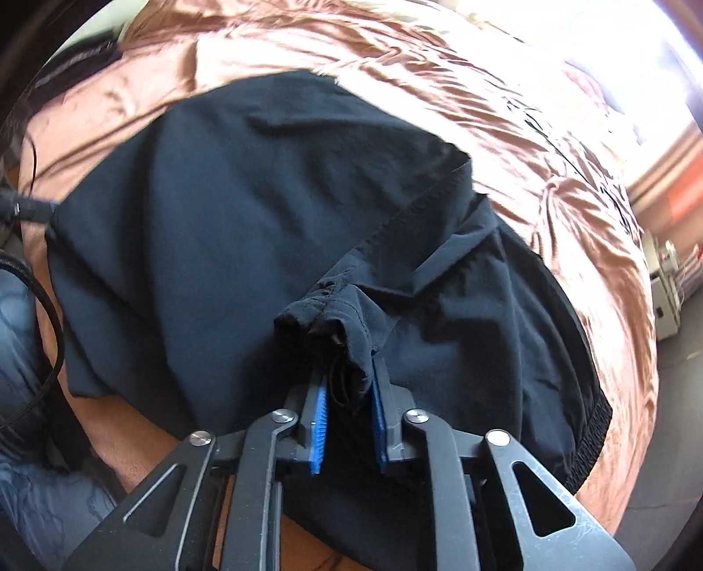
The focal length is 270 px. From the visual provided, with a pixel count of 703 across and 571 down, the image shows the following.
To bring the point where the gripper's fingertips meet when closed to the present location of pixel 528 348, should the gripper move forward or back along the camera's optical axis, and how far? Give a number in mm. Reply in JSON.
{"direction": "forward", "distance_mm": 27}

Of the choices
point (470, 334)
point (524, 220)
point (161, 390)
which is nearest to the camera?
point (161, 390)

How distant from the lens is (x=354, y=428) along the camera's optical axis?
0.372 feet

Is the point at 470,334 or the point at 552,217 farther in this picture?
the point at 552,217

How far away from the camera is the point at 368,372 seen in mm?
95

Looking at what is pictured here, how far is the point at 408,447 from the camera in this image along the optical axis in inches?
2.70

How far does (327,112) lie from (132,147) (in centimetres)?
14.6

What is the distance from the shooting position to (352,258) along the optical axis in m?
0.146

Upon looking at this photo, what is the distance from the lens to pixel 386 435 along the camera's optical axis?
71 mm

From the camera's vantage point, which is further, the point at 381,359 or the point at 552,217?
the point at 552,217

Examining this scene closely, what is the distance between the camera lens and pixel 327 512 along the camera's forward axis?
0.343ft

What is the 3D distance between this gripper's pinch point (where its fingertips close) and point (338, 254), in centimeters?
6.4

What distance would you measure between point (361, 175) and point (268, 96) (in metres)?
0.108

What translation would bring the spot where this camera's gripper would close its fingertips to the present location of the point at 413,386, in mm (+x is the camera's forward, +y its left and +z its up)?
(1, -31, -6)

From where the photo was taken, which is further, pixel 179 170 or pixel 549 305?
pixel 549 305

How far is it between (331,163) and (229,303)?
109mm

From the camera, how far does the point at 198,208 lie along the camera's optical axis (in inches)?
5.19

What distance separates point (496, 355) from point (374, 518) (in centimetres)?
10.7

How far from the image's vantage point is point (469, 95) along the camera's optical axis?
315mm

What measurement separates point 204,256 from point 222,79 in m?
0.214

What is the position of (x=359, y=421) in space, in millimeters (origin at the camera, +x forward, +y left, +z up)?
(111, -5, -52)

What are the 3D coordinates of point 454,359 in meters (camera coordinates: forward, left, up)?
(0.138, -0.056, -0.031)

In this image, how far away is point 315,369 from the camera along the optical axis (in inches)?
4.00

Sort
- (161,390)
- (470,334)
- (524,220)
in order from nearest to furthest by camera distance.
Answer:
(161,390) < (470,334) < (524,220)

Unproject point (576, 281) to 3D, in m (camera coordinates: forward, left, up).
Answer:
(0.211, -0.227, 0.019)

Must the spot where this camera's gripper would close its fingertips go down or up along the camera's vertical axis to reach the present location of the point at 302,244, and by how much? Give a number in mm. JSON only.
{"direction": "up", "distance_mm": 66}

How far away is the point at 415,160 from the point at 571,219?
0.242 metres
